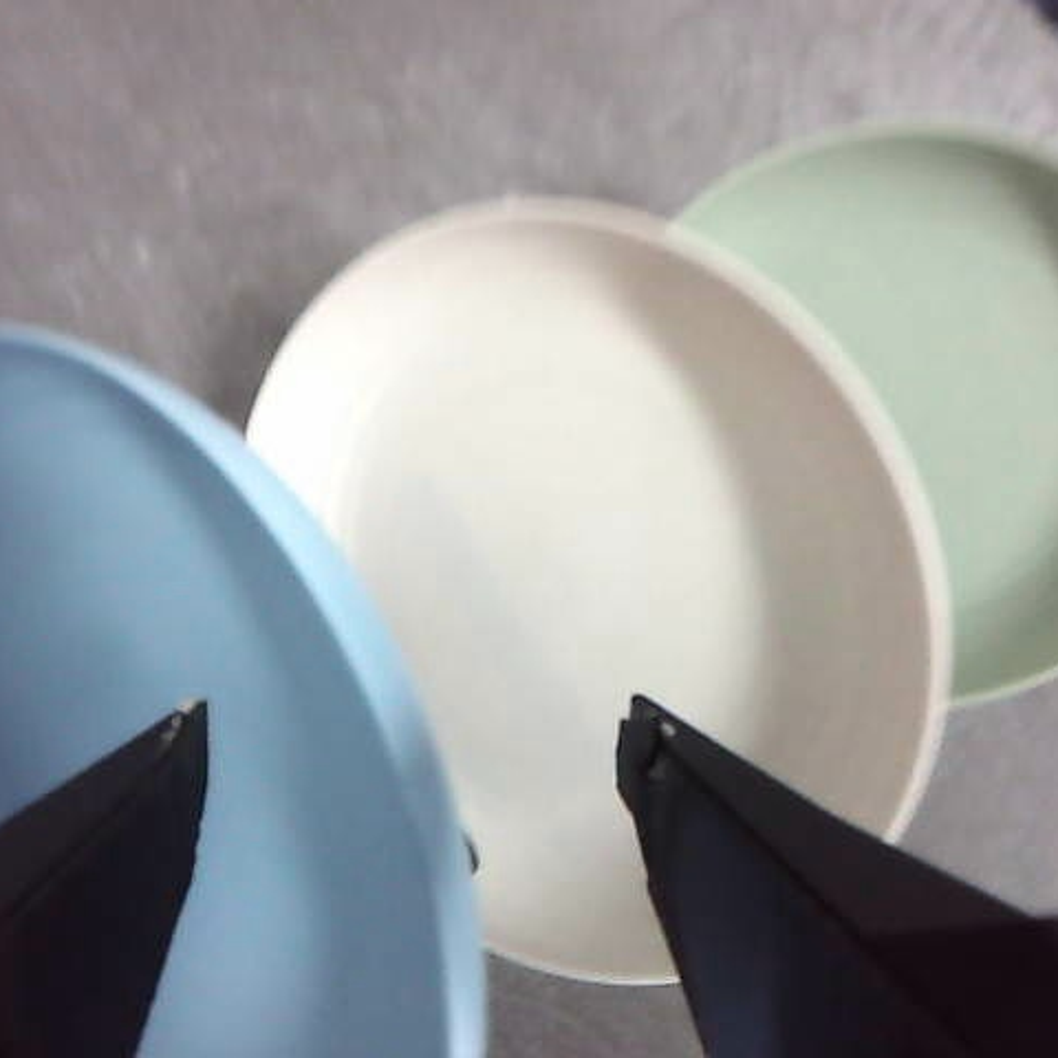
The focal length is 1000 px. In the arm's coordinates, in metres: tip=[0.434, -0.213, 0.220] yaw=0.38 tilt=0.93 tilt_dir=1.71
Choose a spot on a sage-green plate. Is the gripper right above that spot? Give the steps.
Sage-green plate: at (942, 243)
Going straight down, the gripper lands at: (374, 780)
Offset right in the image ≈ 0.209 m
Offset up in the image ≈ 0.215 m
Image right, in the arm's axes = (cos(yaw), sin(yaw)) = (cos(0.38), sin(0.38)) = (0.929, 0.371)
Image up, in the arm's axes = (-sin(yaw), cos(yaw)) = (-0.371, 0.929)
Move = offset right × image right + offset up × image up = 0.209 × (0.929, 0.371) + 0.215 × (-0.371, 0.929) = (0.114, 0.277) m
Target = tip + move = (0.434, -0.213) + (0.114, 0.277) = (0.548, 0.064) m
Length of the move = √(0.114² + 0.277²) = 0.300 m
Lined up (within 0.02 m)? 0.300 ≥ 0.02, so no
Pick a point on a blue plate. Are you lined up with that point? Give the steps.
Blue plate: at (60, 556)
Going straight down, the gripper lands at: (374, 780)
Offset right in the image ≈ -0.055 m
Offset up in the image ≈ 0.060 m
Image right, in the arm's axes = (cos(yaw), sin(yaw)) = (cos(0.38), sin(0.38)) = (0.929, 0.371)
Image up, in the arm's axes = (-sin(yaw), cos(yaw)) = (-0.371, 0.929)
Move = offset right × image right + offset up × image up = -0.055 × (0.929, 0.371) + 0.060 × (-0.371, 0.929) = (-0.073, 0.035) m
Target = tip + move = (0.434, -0.213) + (-0.073, 0.035) = (0.361, -0.178) m
Length of the move = √((-0.073)² + 0.035²) = 0.081 m
Lined up (within 0.02 m)? 0.081 ≥ 0.02, so no
